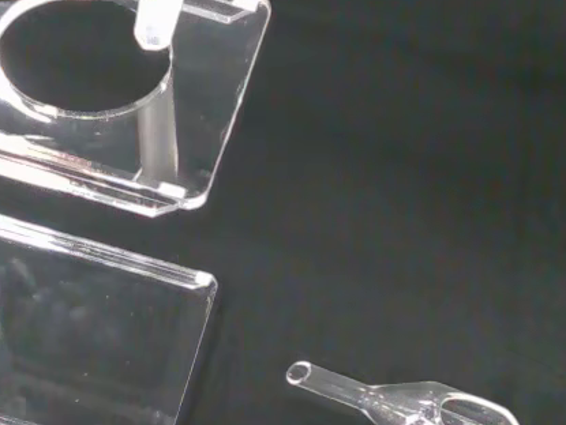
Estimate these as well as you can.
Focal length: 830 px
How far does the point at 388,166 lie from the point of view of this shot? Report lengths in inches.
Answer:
17.9
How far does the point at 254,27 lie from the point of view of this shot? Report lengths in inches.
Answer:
9.2
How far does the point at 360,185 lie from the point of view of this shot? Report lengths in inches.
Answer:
17.5
